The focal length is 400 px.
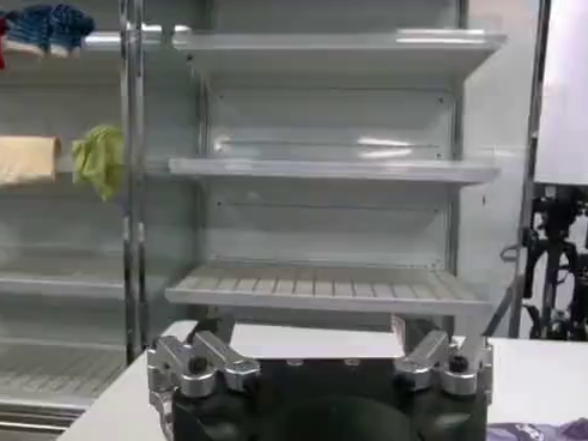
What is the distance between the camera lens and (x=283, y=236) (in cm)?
145.3

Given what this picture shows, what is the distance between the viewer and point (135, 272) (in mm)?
1013

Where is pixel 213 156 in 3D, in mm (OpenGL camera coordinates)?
(-296, 236, -1461)

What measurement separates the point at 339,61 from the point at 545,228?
803 mm

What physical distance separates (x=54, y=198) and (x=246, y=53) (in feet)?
3.105

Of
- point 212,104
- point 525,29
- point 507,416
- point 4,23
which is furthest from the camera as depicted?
point 212,104

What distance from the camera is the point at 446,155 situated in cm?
140.9

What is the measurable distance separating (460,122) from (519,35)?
384 mm

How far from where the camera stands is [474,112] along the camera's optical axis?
1366 mm

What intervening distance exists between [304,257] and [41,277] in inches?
33.46

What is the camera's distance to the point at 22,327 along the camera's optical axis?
1.522 metres

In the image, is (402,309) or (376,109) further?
(376,109)

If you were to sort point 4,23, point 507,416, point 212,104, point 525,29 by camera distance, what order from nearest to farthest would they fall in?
point 507,416
point 525,29
point 4,23
point 212,104

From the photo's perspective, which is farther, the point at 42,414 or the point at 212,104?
the point at 212,104

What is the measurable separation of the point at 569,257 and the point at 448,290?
354 mm

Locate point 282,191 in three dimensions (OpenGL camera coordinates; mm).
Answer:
(-44, 106, -1438)

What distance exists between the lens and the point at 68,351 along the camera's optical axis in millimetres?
1485

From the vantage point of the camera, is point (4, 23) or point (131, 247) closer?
point (131, 247)

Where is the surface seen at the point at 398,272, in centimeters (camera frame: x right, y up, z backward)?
(35.6, -17.8, -135.2)

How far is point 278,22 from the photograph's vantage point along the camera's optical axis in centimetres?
142.7

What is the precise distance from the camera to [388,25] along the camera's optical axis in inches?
55.50

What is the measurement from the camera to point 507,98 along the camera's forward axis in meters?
1.077

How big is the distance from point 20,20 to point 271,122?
79.0 cm
